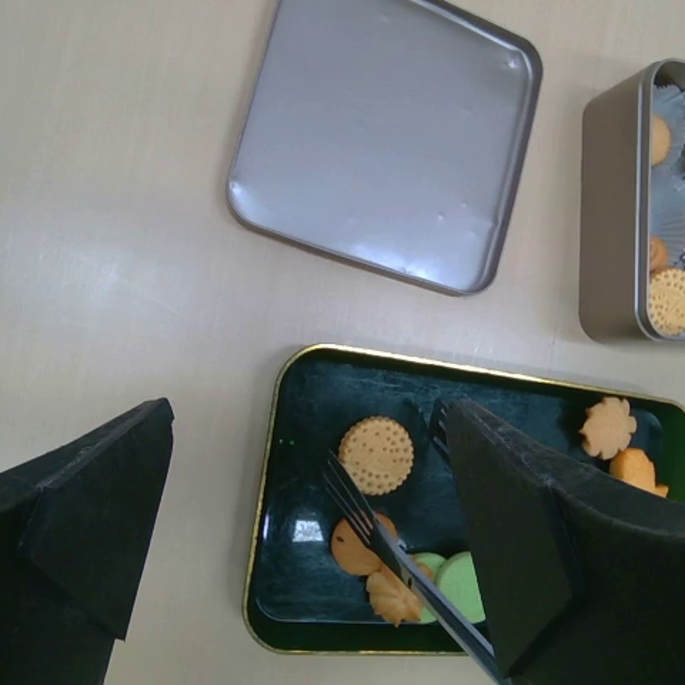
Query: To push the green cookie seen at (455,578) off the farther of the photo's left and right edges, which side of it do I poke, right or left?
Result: right
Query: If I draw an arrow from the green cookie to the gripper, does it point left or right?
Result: left
